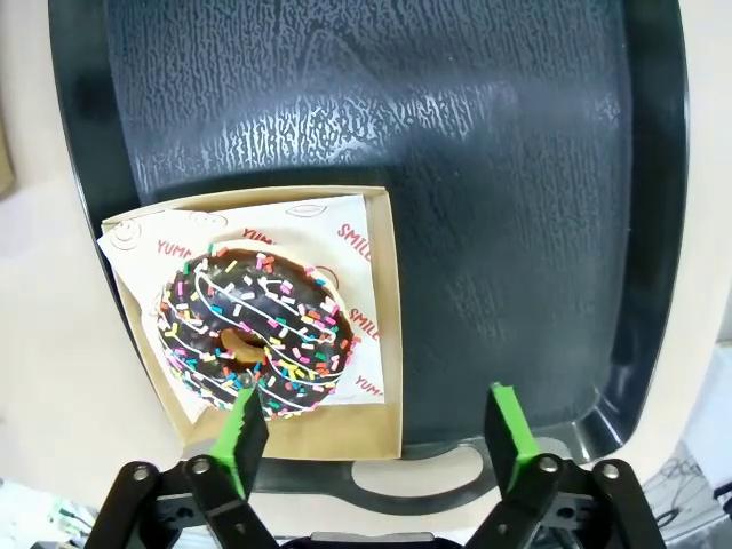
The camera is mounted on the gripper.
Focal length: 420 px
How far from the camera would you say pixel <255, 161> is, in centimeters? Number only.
17.8
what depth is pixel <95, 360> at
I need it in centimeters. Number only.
23.9
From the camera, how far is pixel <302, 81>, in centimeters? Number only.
16.2
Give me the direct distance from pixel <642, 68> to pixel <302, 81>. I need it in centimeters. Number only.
15.6
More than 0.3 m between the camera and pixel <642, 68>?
No
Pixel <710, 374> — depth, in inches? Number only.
48.4
